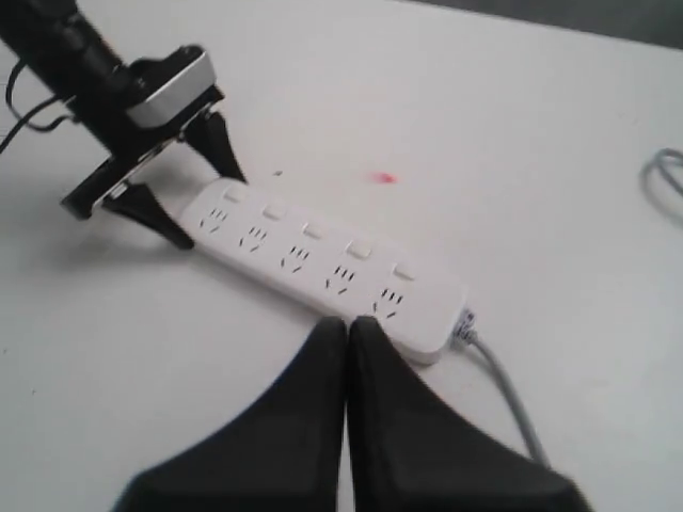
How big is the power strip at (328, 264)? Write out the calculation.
Real size ≈ 24.1 cm
Edge pixels: (197, 196), (455, 329)
Size in pixels = √((455 − 197)² + (329 − 196)²) = 290 px
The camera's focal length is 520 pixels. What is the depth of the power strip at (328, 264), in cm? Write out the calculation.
Distance = focal length × real size ÷ size in pixels = 520 × 24.1 ÷ 290 = 43.2 cm
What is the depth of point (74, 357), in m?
0.413
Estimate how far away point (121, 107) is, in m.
0.353
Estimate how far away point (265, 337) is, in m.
0.409
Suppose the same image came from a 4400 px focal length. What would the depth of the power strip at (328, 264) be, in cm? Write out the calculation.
Distance = focal length × real size ÷ size in pixels = 4400 × 24.1 ÷ 290 = 365.7 cm
